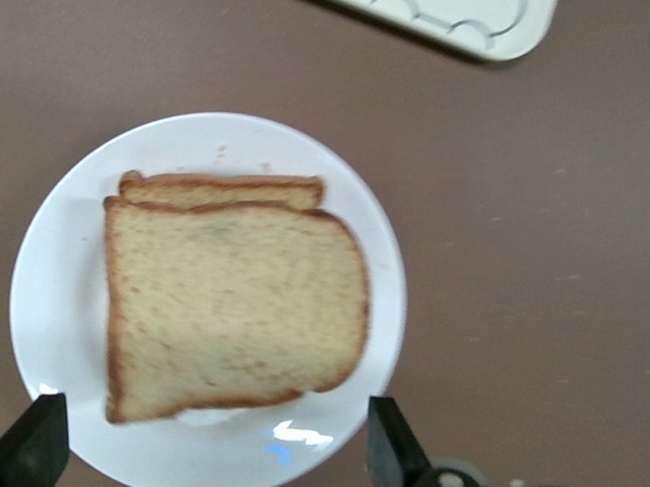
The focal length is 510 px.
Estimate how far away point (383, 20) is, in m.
0.330
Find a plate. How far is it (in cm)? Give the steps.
Location: (57, 287)
Edge pixels: (90, 154), (330, 456)
Apparent span = √((330 - 90)² + (456 - 154)²) = 386 px
True span ≈ 22.8 cm
Depth = focal length × true span / apparent span = 510 × 22.8 / 386 = 30.1 cm
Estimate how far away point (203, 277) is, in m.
0.265
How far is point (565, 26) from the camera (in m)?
0.350
